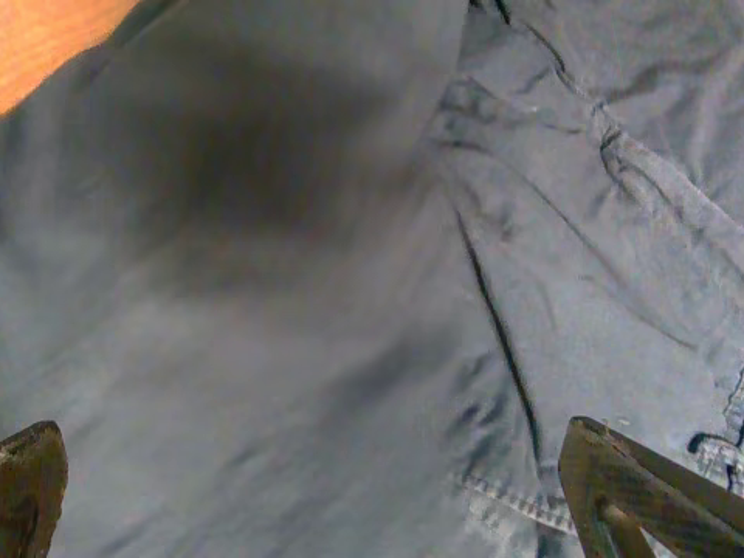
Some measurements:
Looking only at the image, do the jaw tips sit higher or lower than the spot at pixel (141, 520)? In the image, the jaw tips appear higher than the spot at pixel (141, 520).
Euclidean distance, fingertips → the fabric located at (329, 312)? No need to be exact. My estimate: 0.19 meters.
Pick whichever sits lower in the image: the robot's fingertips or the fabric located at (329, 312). In the image, the robot's fingertips appear lower than the fabric located at (329, 312).
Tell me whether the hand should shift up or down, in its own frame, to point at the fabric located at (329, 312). Move down.
